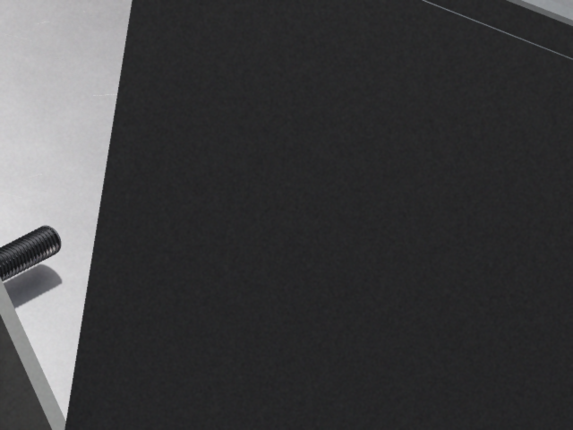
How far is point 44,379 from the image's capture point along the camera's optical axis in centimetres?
102.4

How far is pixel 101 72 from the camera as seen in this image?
1526 mm

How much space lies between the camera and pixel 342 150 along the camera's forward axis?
68.0cm

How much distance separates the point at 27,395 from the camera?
1026 millimetres

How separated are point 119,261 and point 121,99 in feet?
0.157

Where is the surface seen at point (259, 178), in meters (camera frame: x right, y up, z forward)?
(-0.007, 0.010, 0.696)

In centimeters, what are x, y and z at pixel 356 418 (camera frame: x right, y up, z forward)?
(1.9, -5.4, 70.8)

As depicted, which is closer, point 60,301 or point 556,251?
point 556,251

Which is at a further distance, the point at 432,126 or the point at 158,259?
the point at 158,259

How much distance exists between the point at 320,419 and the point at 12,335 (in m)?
0.352

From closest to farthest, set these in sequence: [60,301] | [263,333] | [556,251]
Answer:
1. [556,251]
2. [263,333]
3. [60,301]

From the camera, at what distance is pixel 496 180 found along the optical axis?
66.0cm

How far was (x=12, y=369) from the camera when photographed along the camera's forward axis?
104.5 cm

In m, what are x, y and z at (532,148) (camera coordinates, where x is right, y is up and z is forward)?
(0.060, 0.016, 0.651)

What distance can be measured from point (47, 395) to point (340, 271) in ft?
1.122

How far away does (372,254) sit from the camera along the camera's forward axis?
687 millimetres

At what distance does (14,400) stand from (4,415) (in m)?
0.018

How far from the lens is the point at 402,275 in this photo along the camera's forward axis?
0.684 m

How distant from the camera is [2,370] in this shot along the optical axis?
3.472 ft

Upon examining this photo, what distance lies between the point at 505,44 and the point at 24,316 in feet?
2.203

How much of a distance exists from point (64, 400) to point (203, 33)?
562mm

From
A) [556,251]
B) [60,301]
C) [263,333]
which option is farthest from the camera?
[60,301]
